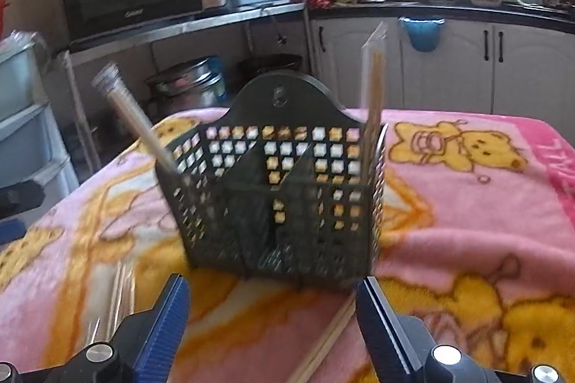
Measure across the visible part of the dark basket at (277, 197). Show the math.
Actual size ≈ 17.1 cm
Opposite edges: (263, 276), (276, 72)
Size in pixels = sqrt((276 - 263)^2 + (276 - 72)^2) = 204 px
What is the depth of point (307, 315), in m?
0.268
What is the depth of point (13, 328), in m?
0.281
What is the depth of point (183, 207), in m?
0.296
